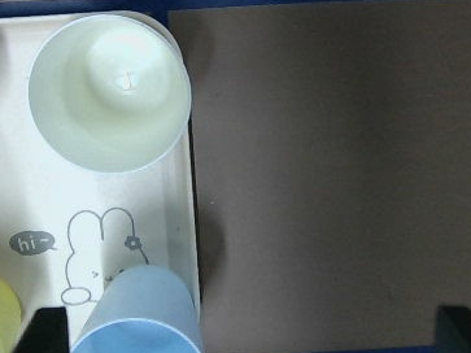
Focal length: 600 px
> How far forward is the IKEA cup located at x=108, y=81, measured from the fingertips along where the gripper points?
Roughly 8.3 inches.
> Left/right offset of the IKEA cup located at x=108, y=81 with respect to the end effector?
3.0 inches left.
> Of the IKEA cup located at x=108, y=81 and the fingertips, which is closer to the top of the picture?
The IKEA cup located at x=108, y=81.
